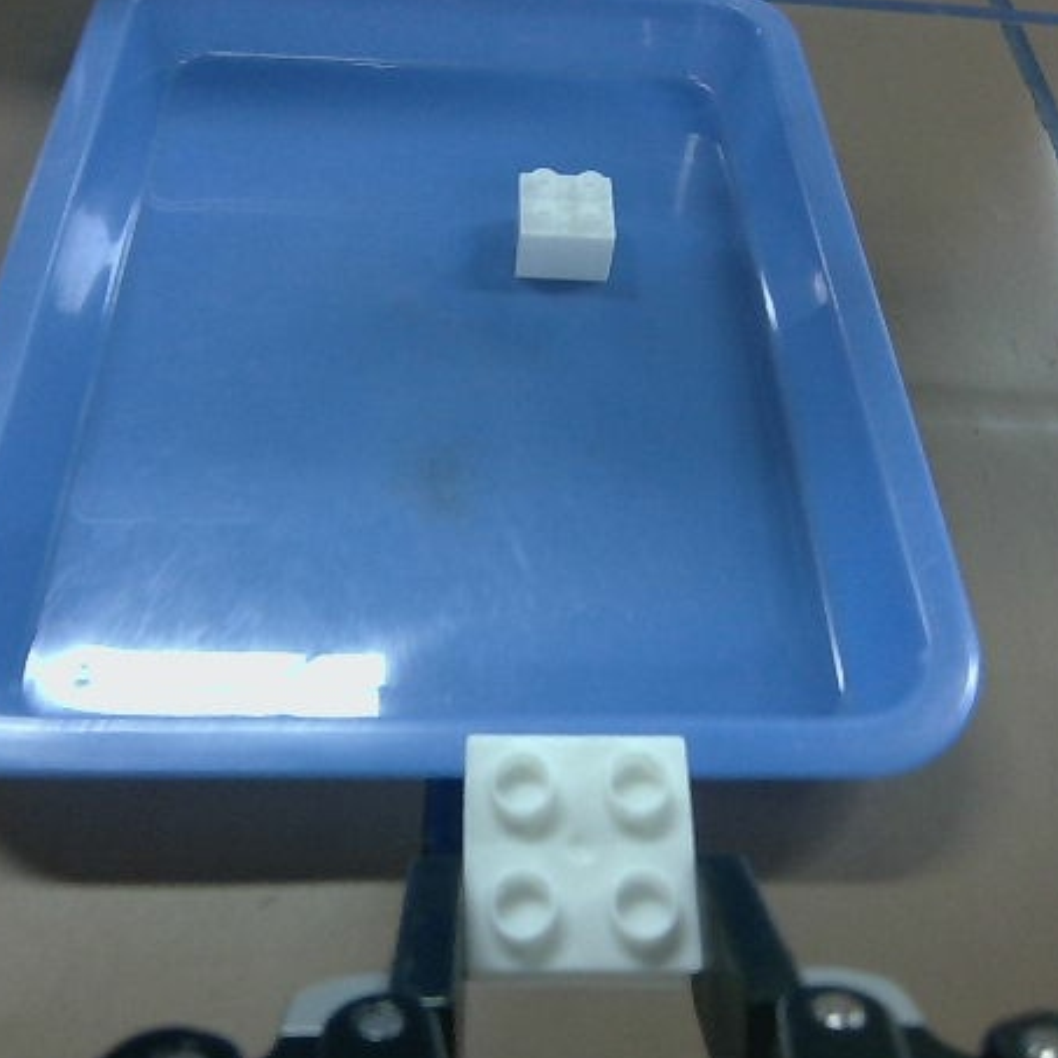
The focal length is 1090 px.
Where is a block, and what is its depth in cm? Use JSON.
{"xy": [568, 223], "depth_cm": 36.3}
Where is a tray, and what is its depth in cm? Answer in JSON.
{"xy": [302, 491], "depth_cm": 31.9}
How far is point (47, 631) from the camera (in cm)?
28.8
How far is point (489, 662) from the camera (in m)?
0.291
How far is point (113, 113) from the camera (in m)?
0.380
